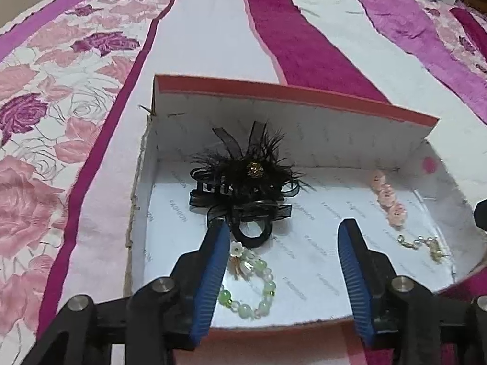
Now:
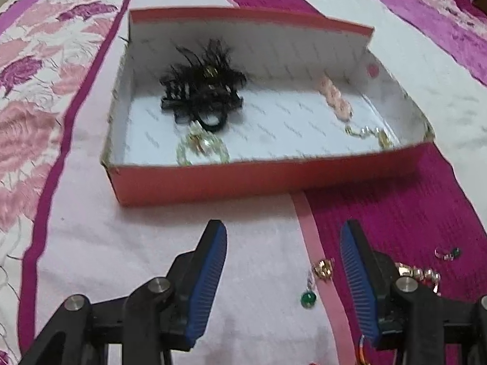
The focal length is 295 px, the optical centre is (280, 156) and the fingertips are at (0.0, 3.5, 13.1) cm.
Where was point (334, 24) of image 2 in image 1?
[398, 112]
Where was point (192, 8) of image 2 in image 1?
[235, 81]
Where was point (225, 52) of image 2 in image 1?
[272, 142]
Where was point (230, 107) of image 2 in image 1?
[277, 217]
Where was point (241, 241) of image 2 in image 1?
out of view
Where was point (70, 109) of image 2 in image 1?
[76, 186]
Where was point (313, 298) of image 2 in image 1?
out of view
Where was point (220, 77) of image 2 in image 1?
[265, 177]
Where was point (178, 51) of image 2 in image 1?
[214, 133]
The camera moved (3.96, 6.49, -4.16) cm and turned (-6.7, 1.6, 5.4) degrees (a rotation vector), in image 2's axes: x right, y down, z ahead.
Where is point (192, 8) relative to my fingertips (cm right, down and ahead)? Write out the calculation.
In image 1: (235, 81)
Lens distortion: too large to triangulate
Depth by eye ≈ 24.7 cm
Right of the camera ≈ -8.4 cm
Down from the camera ≈ -14.0 cm
Offset = (right, down, depth) − fingertips = (-8.4, -14.0, 24.7) − (0.0, 3.5, 13.1) = (-8.4, -17.5, 11.6) cm
Between the fingers? no
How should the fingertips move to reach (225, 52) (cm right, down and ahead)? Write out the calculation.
In image 1: (272, 142)
Lens distortion: too large to triangulate
Depth by eye ≈ 29.7 cm
Right of the camera ≈ -5.9 cm
Down from the camera ≈ -11.1 cm
Offset = (right, down, depth) − fingertips = (-5.9, -11.1, 29.7) − (0.0, 3.5, 13.1) = (-5.9, -14.6, 16.6) cm
Between the fingers? no
